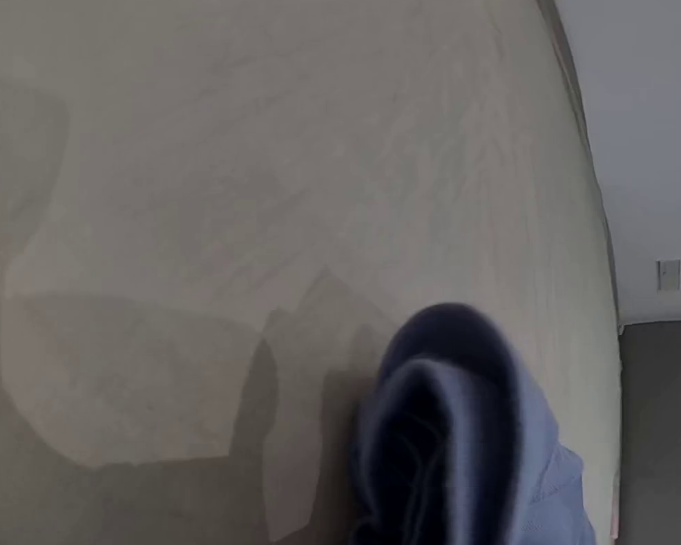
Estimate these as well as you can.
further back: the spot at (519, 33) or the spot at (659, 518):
the spot at (659, 518)
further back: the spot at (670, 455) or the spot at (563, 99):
the spot at (670, 455)
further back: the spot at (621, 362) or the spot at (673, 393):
the spot at (621, 362)
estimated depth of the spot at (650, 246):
120.8 cm
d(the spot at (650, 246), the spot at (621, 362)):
51.5 cm
